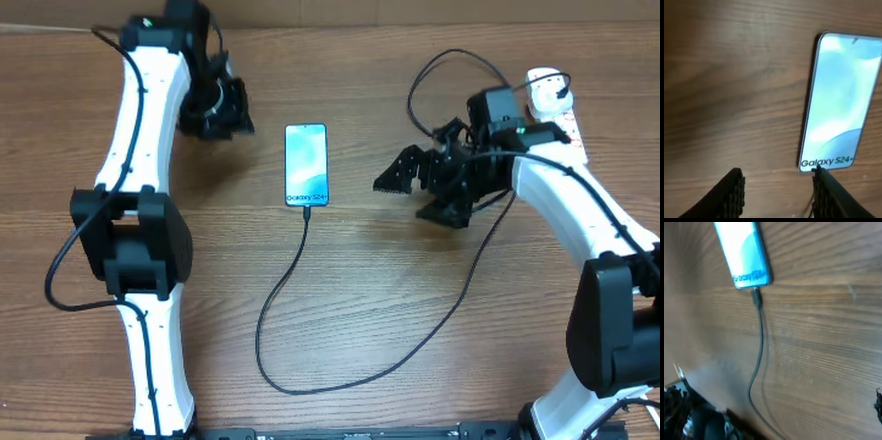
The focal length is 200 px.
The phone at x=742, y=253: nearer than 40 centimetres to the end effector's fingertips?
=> yes
